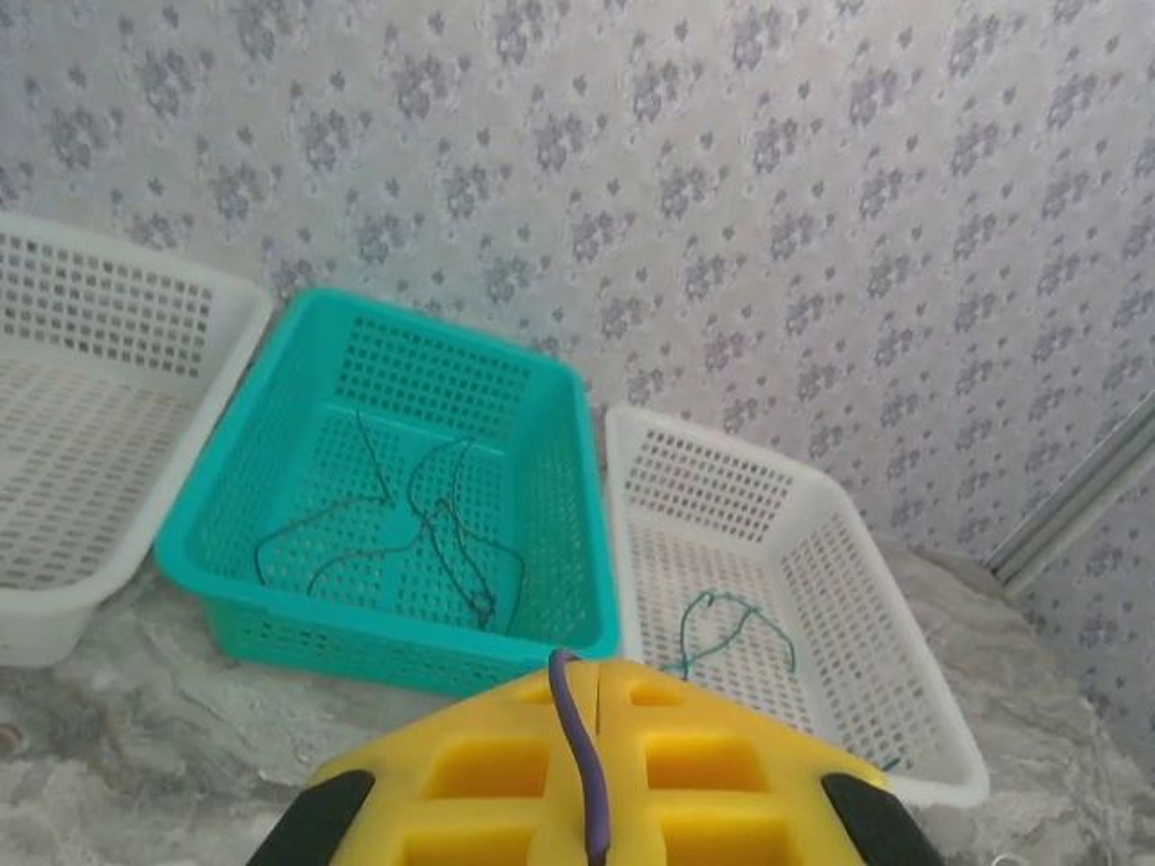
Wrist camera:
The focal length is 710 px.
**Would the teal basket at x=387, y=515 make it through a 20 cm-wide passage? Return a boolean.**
false

